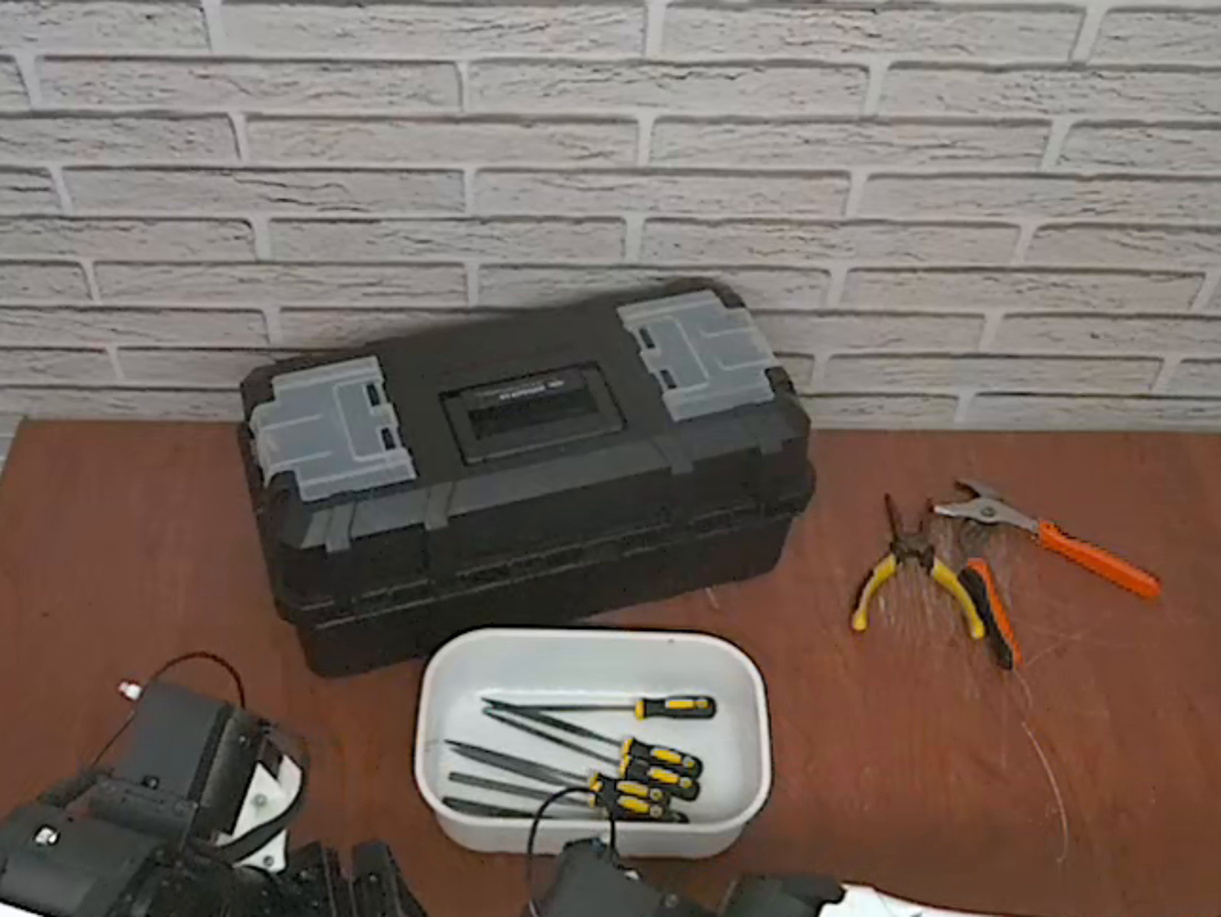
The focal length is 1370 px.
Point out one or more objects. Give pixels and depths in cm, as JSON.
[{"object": "black plastic toolbox", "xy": [539, 467], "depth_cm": 97.0}, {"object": "orange handled pliers", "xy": [976, 509], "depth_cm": 116.8}, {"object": "yellow handled pliers", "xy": [915, 545], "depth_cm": 114.7}]
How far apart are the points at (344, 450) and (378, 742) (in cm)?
22.2
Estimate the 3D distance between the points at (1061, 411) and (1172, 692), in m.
0.319
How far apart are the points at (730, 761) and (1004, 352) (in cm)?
46.9
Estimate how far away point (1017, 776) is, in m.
1.017
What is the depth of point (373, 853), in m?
0.731
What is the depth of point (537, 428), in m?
1.000
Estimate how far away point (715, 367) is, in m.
1.027
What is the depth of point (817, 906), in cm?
59.2
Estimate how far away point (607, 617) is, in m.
1.105
